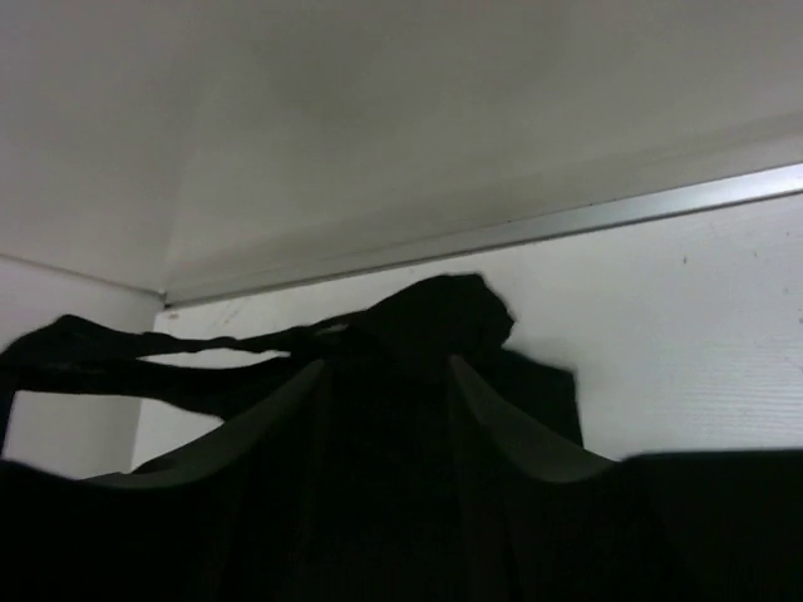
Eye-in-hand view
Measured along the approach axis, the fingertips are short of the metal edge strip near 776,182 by 20.2 cm.
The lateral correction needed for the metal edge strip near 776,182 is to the right.
